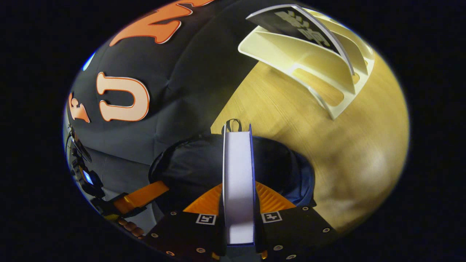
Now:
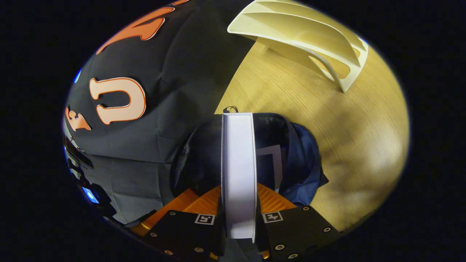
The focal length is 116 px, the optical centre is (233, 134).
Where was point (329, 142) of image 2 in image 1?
[314, 161]
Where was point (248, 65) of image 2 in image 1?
[249, 83]
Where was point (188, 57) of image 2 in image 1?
[196, 69]
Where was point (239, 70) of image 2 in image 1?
[241, 87]
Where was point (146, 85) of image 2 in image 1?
[152, 90]
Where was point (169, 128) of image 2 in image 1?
[166, 134]
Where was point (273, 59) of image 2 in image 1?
[274, 80]
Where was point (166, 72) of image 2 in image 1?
[173, 80]
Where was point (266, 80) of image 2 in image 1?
[264, 101]
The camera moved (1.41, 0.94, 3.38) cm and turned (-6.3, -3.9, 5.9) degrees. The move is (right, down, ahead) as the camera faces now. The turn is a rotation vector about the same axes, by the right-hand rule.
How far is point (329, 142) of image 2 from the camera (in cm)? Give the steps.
In image 1: (314, 161)
Lens distortion: too large to triangulate
Depth by eye ~ 16.9 cm
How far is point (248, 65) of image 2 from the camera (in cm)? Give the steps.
In image 1: (249, 83)
Lens distortion: too large to triangulate
Depth by eye ~ 39.5 cm
